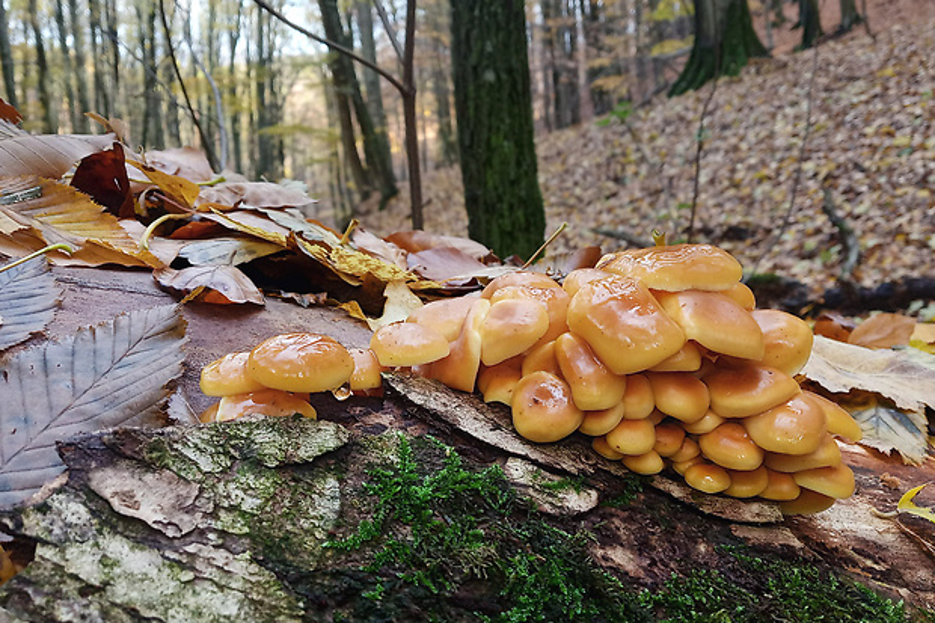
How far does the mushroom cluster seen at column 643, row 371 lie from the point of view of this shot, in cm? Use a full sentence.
From where the picture was taken, the mushroom cluster seen at column 643, row 371 is about 22.1 cm away.
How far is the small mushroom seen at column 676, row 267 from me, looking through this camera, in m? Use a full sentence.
The small mushroom seen at column 676, row 267 has a depth from the camera of 0.216 m.
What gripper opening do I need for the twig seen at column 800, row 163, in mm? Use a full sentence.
The true width of the twig seen at column 800, row 163 is 3 mm.
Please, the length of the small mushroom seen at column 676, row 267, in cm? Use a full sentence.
The maximum extent of the small mushroom seen at column 676, row 267 is roughly 4.5 cm.
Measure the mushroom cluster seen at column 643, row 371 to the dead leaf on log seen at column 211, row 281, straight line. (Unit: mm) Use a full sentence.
distance from the mushroom cluster seen at column 643, row 371 to the dead leaf on log seen at column 211, row 281 is roughly 174 mm
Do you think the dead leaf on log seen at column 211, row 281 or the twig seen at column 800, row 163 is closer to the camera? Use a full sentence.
Comparing the dead leaf on log seen at column 211, row 281 with the twig seen at column 800, row 163, the nearer to the camera is the dead leaf on log.
